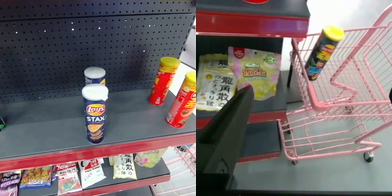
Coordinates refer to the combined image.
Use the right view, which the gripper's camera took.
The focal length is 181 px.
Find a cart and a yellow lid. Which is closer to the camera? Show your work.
Cart: at (378, 71), depth ≈ 172.9 cm
Yellow lid: at (333, 33), depth ≈ 53.2 cm
Compare the depths: 53.2 < 172.9
Answer: yellow lid
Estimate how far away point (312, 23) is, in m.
2.006
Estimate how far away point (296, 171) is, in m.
1.076
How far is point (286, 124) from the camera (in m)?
1.104
